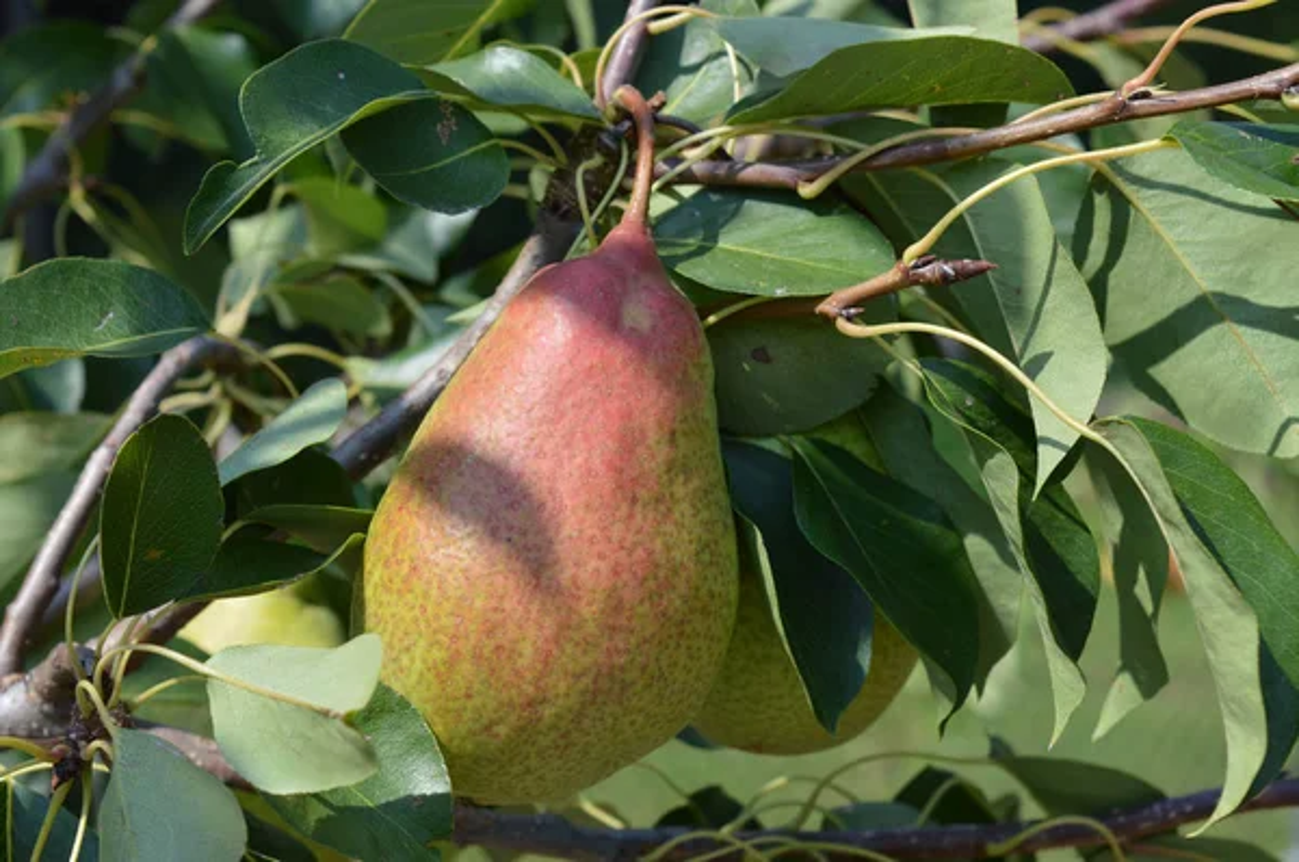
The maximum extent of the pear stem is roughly 0.026 m.
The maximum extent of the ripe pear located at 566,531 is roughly 0.121 m.
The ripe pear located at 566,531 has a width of 0.061 m.
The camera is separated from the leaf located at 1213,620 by 0.414 m.
